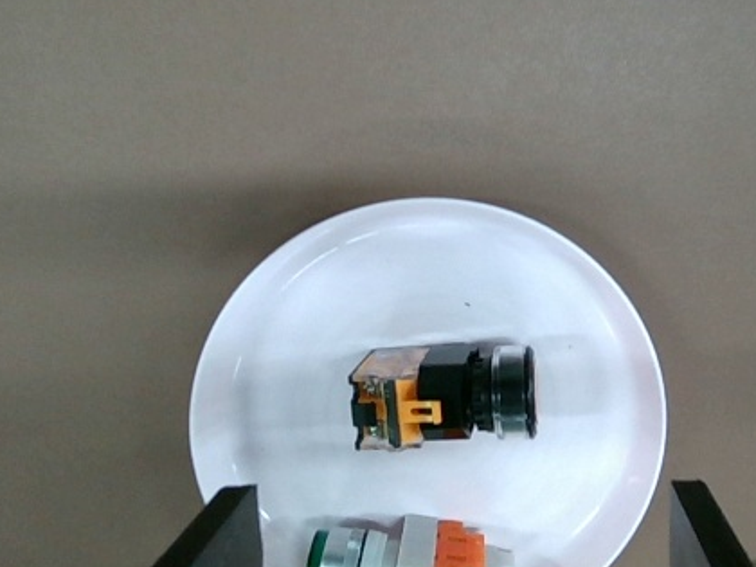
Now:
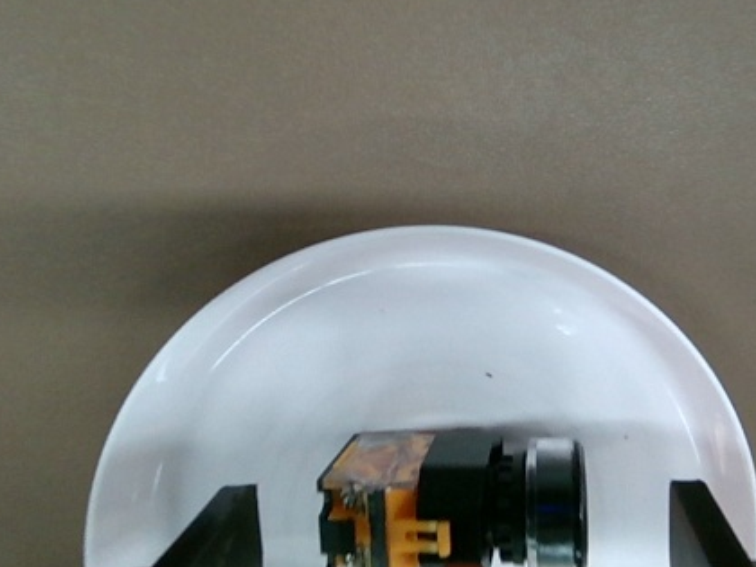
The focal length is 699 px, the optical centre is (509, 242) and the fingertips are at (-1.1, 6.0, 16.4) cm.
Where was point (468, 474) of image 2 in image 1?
[452, 369]
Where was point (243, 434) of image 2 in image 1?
[294, 350]
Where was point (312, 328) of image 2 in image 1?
[338, 274]
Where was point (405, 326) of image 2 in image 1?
[405, 270]
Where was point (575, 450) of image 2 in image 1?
[526, 353]
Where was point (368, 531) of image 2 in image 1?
[384, 410]
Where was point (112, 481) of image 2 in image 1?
[203, 387]
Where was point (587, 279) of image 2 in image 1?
[536, 234]
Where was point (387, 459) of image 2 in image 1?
[396, 363]
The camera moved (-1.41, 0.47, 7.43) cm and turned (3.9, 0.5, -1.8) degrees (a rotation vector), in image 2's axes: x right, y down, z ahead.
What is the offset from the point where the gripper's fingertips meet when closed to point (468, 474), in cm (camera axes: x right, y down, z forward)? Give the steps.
In image 1: (452, 369)
Lens distortion: small
With the camera's turn undone = (452, 369) rotated by (-3.9, -0.5, 1.8) degrees = (440, 417)
Shift in y = 417 - 474 = -57 px
Pixels from centre = 417 - 242 = 175 px
Depth = (focal length * move down - pixels from centre * move ahead) / shift = (699 * 0.47 - 175 * 7.43) / (-57) = (328.53 - 1300.25) / (-57) = -971.72 / (-57) = 17.0 cm
Right of the camera = (x - centre x) * depth / focal length = (468 - 509) * 17.0 / 699 = -1.0 cm
Down from the camera = (y - centre y) * depth / focal length = (474 - 242) * 17.0 / 699 = 5.6 cm
From the fingertips = (right, down, depth) - fingertips = (-1.0, 5.6, 17.0) - (-1.1, 6.0, 16.4) = (0.1, -0.4, 0.6) cm
If I closed now, would that point be between the fingertips? maybe
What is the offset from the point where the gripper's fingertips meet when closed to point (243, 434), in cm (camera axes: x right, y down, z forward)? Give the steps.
In image 1: (294, 350)
Lens distortion: small
With the camera's turn undone = (294, 350) rotated by (-3.9, -0.5, 1.8) degrees = (280, 393)
Shift in y = 393 - 434 = -41 px
Pixels from centre = 393 - 242 = 151 px
Depth = (focal length * move down - pixels from centre * move ahead) / shift = (699 * 0.47 - 151 * 7.43) / (-41) = (328.53 - 1121.93) / (-41) = -793.4 / (-41) = 19.4 cm
Right of the camera = (x - centre x) * depth / focal length = (243 - 509) * 19.4 / 699 = -7.4 cm
Down from the camera = (y - centre y) * depth / focal length = (434 - 242) * 19.4 / 699 = 5.3 cm
From the fingertips = (right, down, depth) - fingertips = (-7.4, 5.3, 19.4) - (-1.1, 6.0, 16.4) = (-6.3, -0.7, 3.0) cm
If I closed now, would that point be between the fingertips? no
